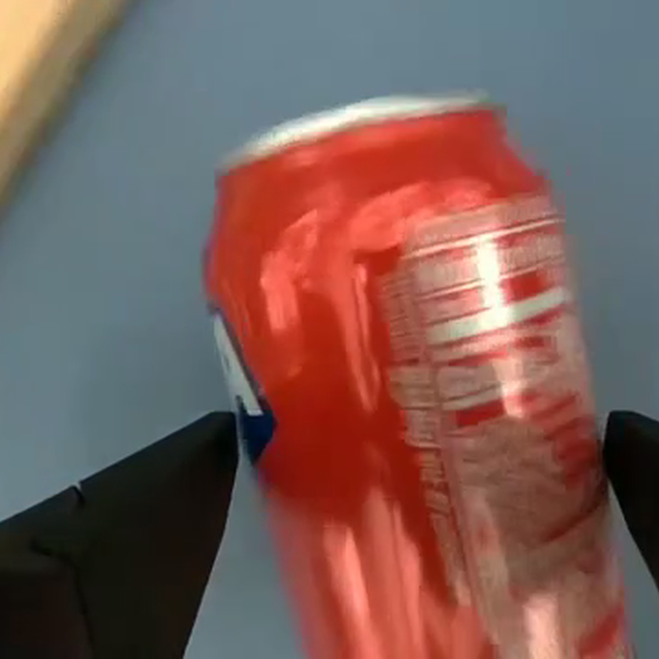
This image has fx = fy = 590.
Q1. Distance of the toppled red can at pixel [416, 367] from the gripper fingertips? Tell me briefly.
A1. 3.1cm from the fingertips.

